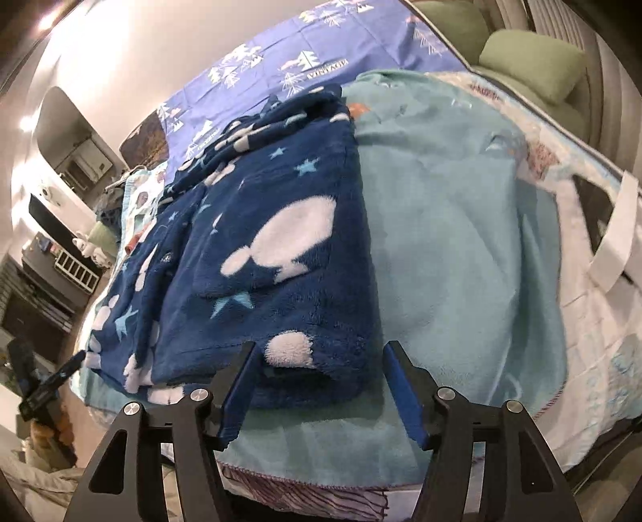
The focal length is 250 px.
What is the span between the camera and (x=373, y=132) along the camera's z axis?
0.249 m

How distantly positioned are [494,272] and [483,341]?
0.116 ft

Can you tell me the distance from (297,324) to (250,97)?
1.105 meters

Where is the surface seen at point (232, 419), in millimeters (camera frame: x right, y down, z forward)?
(-31, 46, 71)

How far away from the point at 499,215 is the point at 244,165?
29.9 cm

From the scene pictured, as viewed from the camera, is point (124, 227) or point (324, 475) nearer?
point (324, 475)

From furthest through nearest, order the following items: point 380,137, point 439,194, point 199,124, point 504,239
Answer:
point 199,124 → point 380,137 → point 439,194 → point 504,239

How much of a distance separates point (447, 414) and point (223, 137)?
1.791ft

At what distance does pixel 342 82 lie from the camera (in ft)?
2.145

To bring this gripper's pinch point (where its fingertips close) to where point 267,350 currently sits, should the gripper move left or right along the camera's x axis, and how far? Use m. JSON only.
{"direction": "left", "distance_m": 0.028}

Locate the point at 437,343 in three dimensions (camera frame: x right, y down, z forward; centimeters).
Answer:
(5.3, 2.8, 10.4)

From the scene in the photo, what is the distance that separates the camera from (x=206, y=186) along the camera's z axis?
296 millimetres

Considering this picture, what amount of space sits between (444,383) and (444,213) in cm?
10.6

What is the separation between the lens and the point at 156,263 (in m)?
0.243

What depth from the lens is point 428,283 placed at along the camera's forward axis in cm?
12.3

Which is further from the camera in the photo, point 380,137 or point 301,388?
point 380,137

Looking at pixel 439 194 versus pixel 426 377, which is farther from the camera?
pixel 439 194

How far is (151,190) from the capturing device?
104.5cm

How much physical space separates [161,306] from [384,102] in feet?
1.381

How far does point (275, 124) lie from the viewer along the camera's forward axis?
29.6 centimetres

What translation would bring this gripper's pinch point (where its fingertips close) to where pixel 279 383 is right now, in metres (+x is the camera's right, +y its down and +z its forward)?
(-0.026, 0.019, 0.000)

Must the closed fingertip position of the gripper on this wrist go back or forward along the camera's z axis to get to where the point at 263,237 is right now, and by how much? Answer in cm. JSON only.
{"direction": "forward", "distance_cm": 4.1}

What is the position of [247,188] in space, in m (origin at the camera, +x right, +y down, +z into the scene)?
(-0.077, -0.094, 0.229)

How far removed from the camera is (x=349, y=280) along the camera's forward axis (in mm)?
128

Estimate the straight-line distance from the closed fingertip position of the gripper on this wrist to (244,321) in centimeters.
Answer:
5.2

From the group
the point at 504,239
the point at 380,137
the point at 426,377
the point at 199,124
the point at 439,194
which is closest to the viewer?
the point at 426,377

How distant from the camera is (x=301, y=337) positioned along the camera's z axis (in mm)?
109
